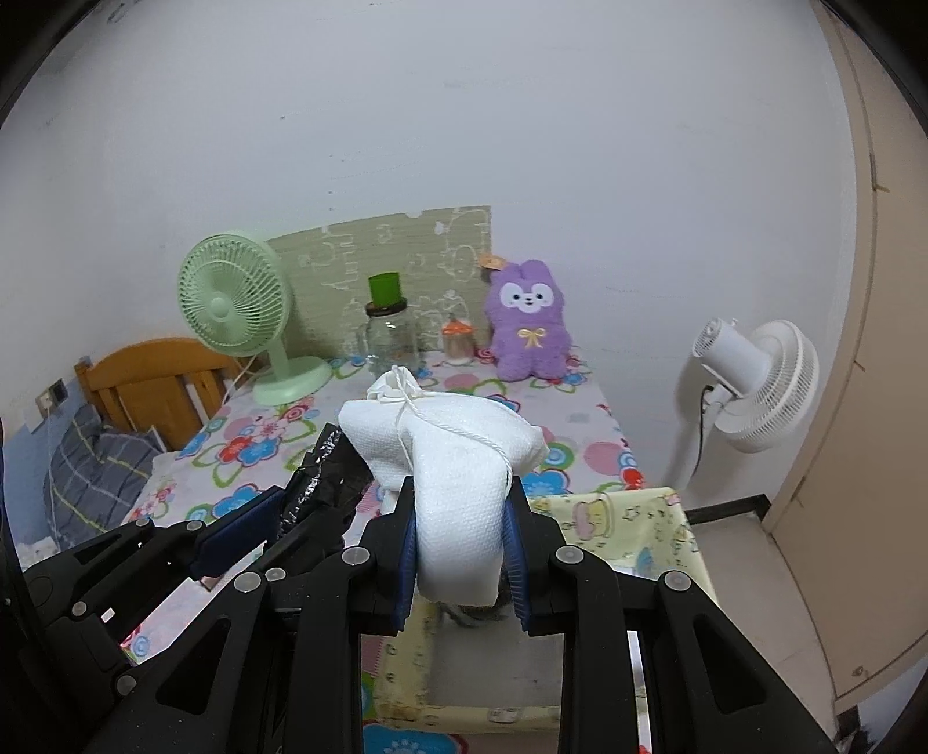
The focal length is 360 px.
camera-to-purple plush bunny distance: 55.8 cm
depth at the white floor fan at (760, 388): 49.4 cm
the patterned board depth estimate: 62.7 cm
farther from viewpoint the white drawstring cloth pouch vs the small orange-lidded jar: the small orange-lidded jar
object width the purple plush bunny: 12.4 cm
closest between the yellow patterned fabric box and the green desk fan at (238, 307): the yellow patterned fabric box
